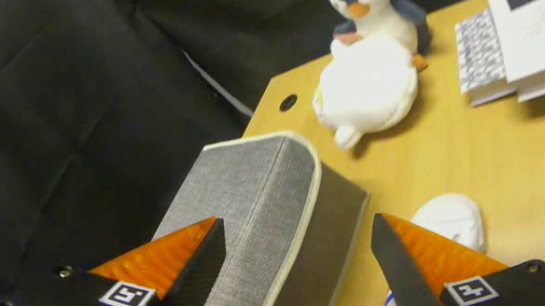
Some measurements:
### Which has the larger depth value, the surface at <150, 16> or the wooden table at <534, 153>?
The surface at <150, 16>.

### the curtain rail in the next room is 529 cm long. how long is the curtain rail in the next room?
529 cm

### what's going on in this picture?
Two orange and black gripper fingers are in front of a light wooden table holding a grey fabric box, a penguin plush, a round white soft toy, a white shoe and some box-like items, with black cloth behind.

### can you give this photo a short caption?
A gripper reaches over a table with a grey fabric box, a plush penguin and a white shoe.

### Is the surface at <279, 82> in excess of 0.4 m from the lens? Answer yes or no.
Yes.

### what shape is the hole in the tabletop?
It's round, looking like an oval from this angle.

